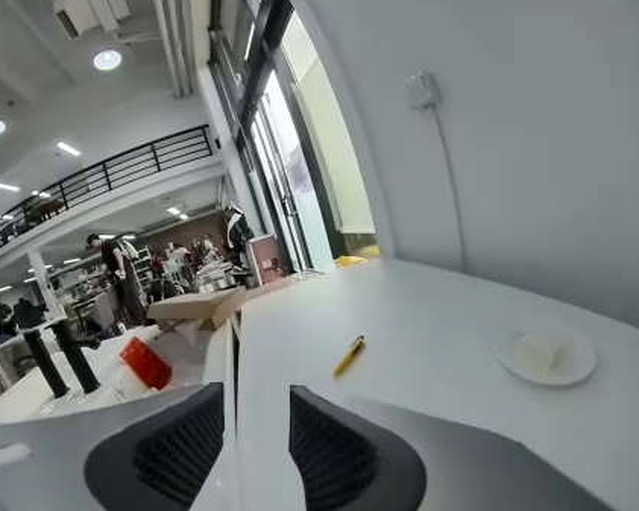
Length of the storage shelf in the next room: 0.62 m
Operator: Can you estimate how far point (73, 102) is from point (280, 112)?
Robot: 224 inches
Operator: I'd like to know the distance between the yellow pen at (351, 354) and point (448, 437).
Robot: 8 inches
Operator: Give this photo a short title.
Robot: Gripper above a white tabletop
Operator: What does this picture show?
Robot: A gripper's two black fingers reach over a white table with a yellow pen and a white plate, in a large indoor space with a railed upper level.
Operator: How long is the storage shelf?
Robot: 0.62 m
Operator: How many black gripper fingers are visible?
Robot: There are two black gripper fingers.
